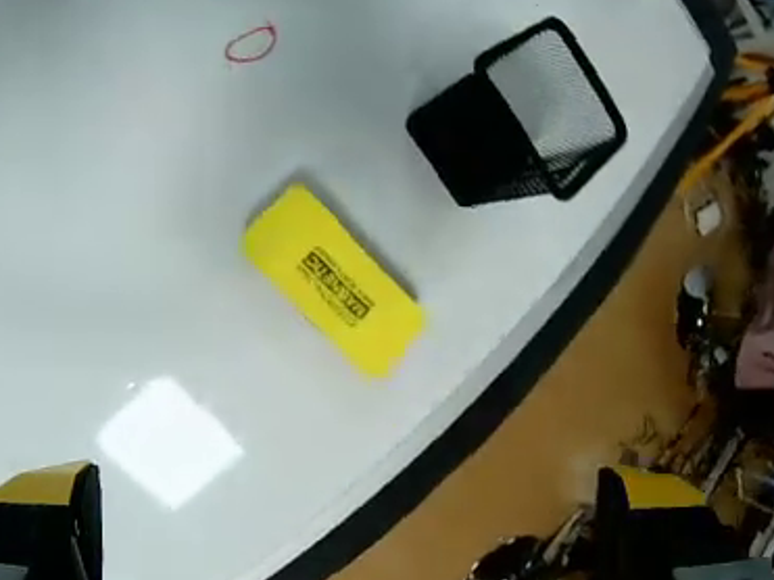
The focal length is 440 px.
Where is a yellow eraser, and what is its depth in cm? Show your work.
Position in the image: (299, 243)
Edges: (264, 210), (403, 349)
Size in pixels = √((403 − 264)² + (349 − 210)²) = 197 px
True size ≈ 10.9 cm
Distance from the camera = focal length × true size ÷ size in pixels = 440 × 10.9 ÷ 197 = 24.3 cm
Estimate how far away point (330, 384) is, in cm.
26.5
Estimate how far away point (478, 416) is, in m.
0.295
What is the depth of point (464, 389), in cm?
28.9
